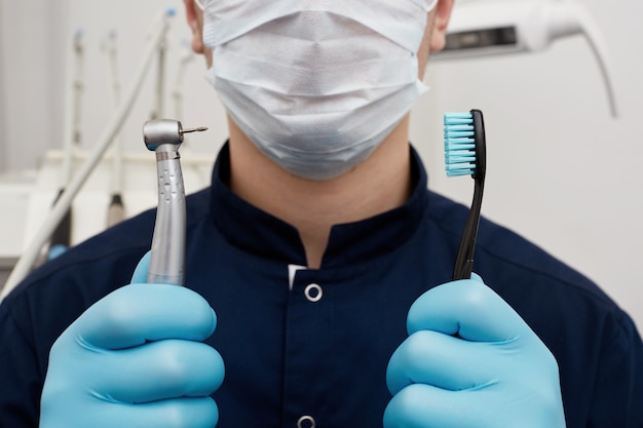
Operator: Report the point-to-point distance between the point at (431, 268) and the collar of scrub top at (341, 238). Tell me briefly.
Robot: My estimate is 6.9 cm.
Operator: For this image, is the point at (431, 268) less than 90 cm away from the camera? (yes/no)
Robot: Yes
Operator: From this vantage point, how far off is the point at (147, 292)? Tell me briefly.
Robot: 55.1 cm, roughly.
Operator: Could you estimate how far the collar of scrub top at (341, 238) is from the camera? Tell me briefly.
Robot: 69.6 cm or so.
Operator: What is the true 3D distance from the point at (83, 288) to the point at (136, 349)? Tell me briefly.
Robot: Roughly 16.8 cm.
